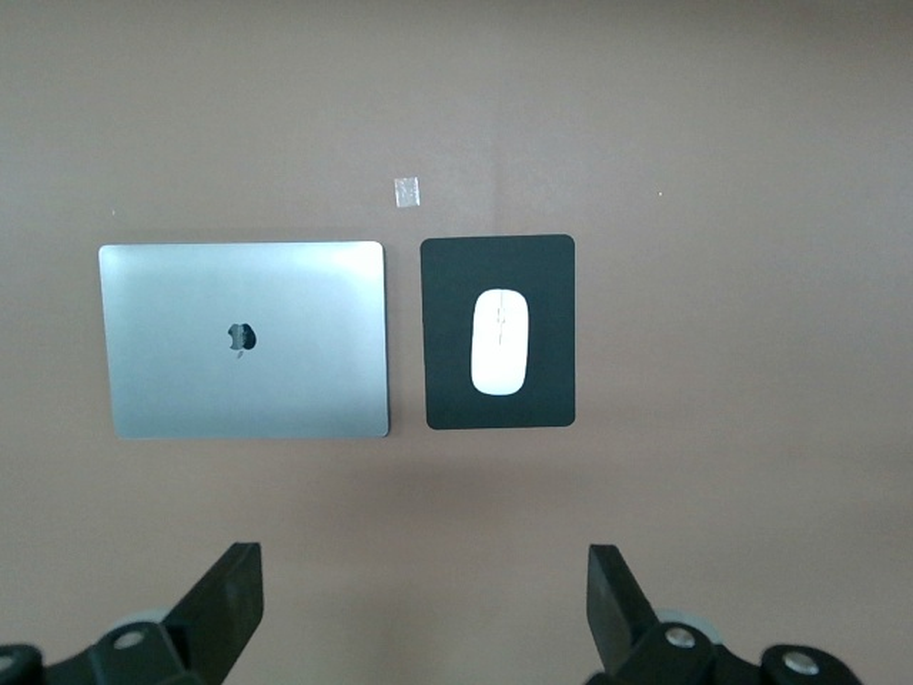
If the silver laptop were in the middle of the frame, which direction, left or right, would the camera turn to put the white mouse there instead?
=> Right
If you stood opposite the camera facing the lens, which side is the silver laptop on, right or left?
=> Right
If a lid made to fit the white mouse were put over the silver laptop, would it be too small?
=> Yes
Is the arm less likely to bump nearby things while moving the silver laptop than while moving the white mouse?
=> No
